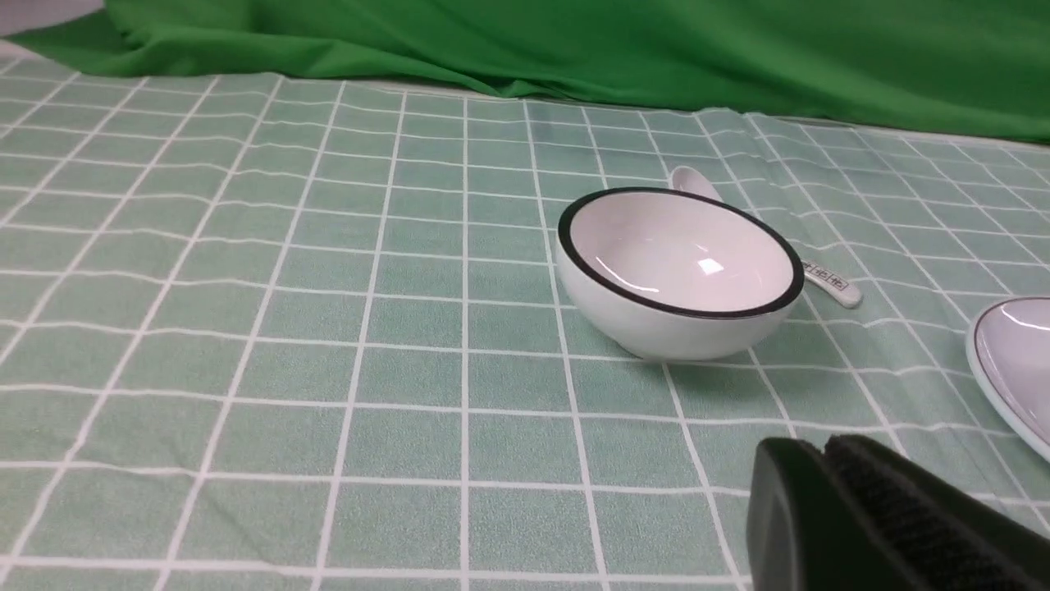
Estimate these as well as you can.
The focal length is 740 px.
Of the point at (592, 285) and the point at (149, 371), the point at (149, 371) is lower.
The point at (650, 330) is 4 centimeters above the work surface.
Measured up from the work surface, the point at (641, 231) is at 3 centimeters.
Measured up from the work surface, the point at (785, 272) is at 5 centimeters.
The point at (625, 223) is 4 centimeters above the work surface.
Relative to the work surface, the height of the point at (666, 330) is 4 centimeters.
